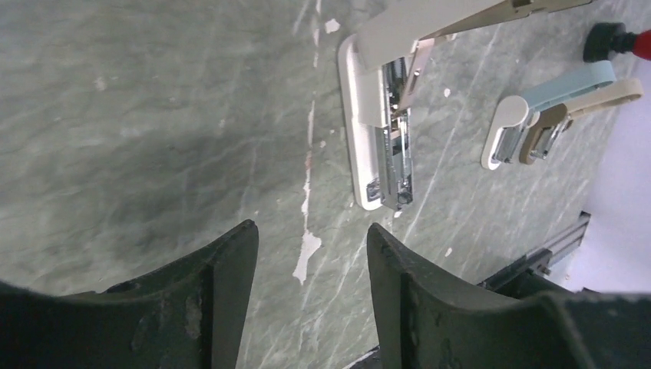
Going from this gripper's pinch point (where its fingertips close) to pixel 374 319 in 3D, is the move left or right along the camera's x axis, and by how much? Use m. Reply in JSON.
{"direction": "right", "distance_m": 0.022}

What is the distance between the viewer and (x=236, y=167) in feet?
0.52

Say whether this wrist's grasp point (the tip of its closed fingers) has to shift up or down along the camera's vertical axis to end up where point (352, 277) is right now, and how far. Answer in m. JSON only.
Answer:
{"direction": "down", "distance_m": 0.050}

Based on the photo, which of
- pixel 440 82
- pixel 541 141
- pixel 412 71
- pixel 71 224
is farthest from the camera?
pixel 541 141

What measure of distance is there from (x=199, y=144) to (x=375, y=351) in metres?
0.11

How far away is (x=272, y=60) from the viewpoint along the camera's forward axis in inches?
5.99

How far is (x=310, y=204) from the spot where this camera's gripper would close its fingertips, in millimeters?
47

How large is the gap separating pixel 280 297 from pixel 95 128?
137 mm

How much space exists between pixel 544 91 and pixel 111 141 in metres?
0.29

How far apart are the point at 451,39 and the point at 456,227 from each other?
0.565 ft

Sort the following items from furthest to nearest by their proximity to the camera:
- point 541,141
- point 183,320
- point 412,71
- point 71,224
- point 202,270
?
point 541,141 → point 412,71 → point 71,224 → point 202,270 → point 183,320

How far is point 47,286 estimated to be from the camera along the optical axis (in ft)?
0.42

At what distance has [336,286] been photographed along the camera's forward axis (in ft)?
0.78

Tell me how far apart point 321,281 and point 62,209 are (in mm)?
151

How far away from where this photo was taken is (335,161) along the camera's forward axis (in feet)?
0.64

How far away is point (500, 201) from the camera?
35.9 centimetres

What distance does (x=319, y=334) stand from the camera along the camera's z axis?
244 mm

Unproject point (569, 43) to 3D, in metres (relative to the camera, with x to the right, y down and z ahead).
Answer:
(0.248, -0.145, 0.332)

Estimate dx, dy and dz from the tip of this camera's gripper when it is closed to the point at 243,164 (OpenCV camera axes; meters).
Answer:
(-0.033, -0.028, 0.012)

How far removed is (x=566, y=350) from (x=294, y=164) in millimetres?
156

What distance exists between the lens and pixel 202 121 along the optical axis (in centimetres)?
14.2

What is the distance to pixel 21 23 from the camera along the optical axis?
100 millimetres

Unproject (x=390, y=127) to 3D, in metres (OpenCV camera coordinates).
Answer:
(0.034, -0.030, 0.171)

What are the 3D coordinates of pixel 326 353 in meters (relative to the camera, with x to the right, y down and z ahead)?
(0.002, 0.129, 0.256)

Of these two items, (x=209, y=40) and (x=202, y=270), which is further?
(x=209, y=40)

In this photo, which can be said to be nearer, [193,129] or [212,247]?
[212,247]
